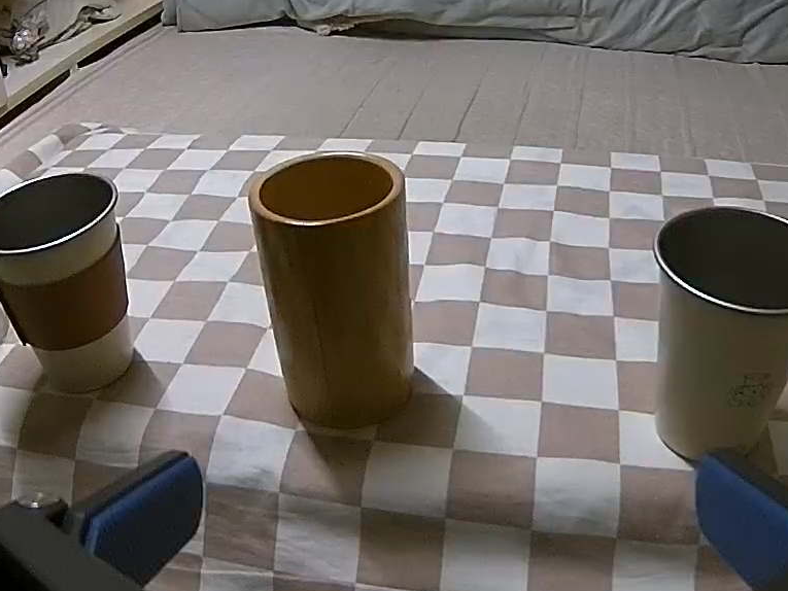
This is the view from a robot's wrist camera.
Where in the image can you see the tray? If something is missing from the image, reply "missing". missing
Find a cream metal cup and give the pixel. If something is missing from the image, reply "missing". (739, 341)
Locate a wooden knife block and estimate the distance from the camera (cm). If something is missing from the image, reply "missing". missing
At which pixel can you see the sleeved cup, and how far away, in cm? If something is missing from the image, reply "missing". (58, 279), 34.5cm
Locate a bamboo cup and estimate the distance from the camera (cm). If something is missing from the image, reply "missing". (335, 289), 33.5cm
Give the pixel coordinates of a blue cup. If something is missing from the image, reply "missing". missing
